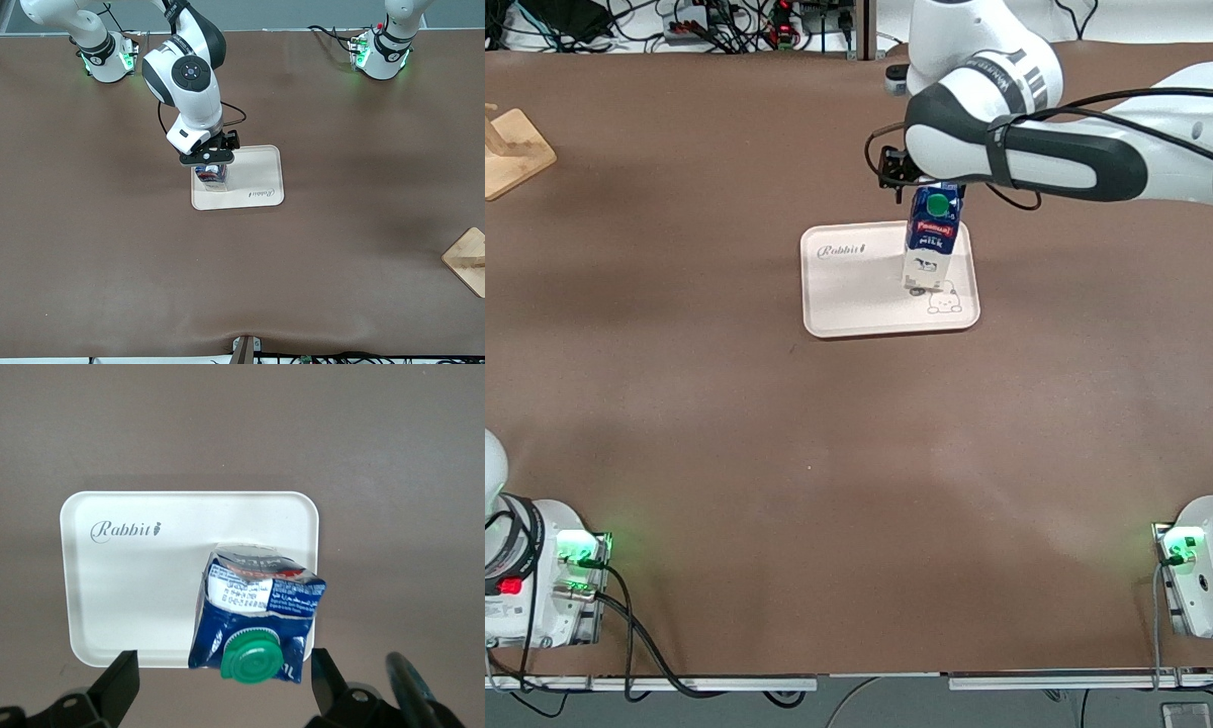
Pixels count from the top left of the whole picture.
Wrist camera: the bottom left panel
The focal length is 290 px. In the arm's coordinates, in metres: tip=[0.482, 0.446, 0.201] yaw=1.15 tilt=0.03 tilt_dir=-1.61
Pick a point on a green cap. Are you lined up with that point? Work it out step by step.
Green cap: pixel (250, 658)
Going straight down, the gripper lands at: (225, 654)
Gap right in the picture ≈ 0.014 m
Gap up in the picture ≈ 0.004 m
Picture right, in the arm's axes = (cos(yaw), sin(yaw)) = (cos(1.15), sin(1.15)) = (0.408, 0.913)
Picture up, in the arm's axes = (-sin(yaw), cos(yaw)) = (-0.913, 0.408)
Move = gap right × picture right + gap up × picture up = 0.014 × (0.408, 0.913) + 0.004 × (-0.913, 0.408) = (0.002, 0.014) m
New position = tip + move = (0.482, 0.446) + (0.002, 0.014) = (0.484, 0.460) m
Length of the move = √(0.002² + 0.014²) = 0.014 m
Lined up (within 0.02 m)? 0.014 < 0.02, so yes
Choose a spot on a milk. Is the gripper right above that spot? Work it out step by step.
Milk: pixel (258, 607)
Going straight down, the gripper lands at: (225, 654)
Gap right in the picture ≈ 0.019 m
Gap up in the picture ≈ 0.029 m
Picture right, in the arm's axes = (cos(yaw), sin(yaw)) = (cos(1.15), sin(1.15)) = (0.408, 0.913)
Picture up, in the arm's axes = (-sin(yaw), cos(yaw)) = (-0.913, 0.408)
Move = gap right × picture right + gap up × picture up = 0.019 × (0.408, 0.913) + 0.029 × (-0.913, 0.408) = (-0.019, 0.029) m
New position = tip + move = (0.482, 0.446) + (-0.019, 0.029) = (0.463, 0.475) m
Length of the move = √((-0.019)² + 0.029²) = 0.035 m
Lined up (within 0.02 m)? 0.035 ≥ 0.02, so no
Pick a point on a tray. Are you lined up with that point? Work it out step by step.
Tray: pixel (137, 583)
Going straight down, the gripper lands at: (225, 654)
Gap right in the picture ≈ -0.123 m
Gap up in the picture ≈ -0.009 m, after correcting for the viewing angle (in raw pixels, the point is above the landing spot)
Picture right, in the arm's axes = (cos(yaw), sin(yaw)) = (cos(1.15), sin(1.15)) = (0.408, 0.913)
Picture up, in the arm's axes = (-sin(yaw), cos(yaw)) = (-0.913, 0.408)
Move = gap right × picture right + gap up × picture up = -0.123 × (0.408, 0.913) + (-0.009) × (-0.913, 0.408) = (-0.042, -0.116) m
New position = tip + move = (0.482, 0.446) + (-0.042, -0.116) = (0.440, 0.330) m
Length of the move = √((-0.042)² + (-0.116)²) = 0.123 m
Lined up (within 0.02 m)? 0.123 ≥ 0.02, so no
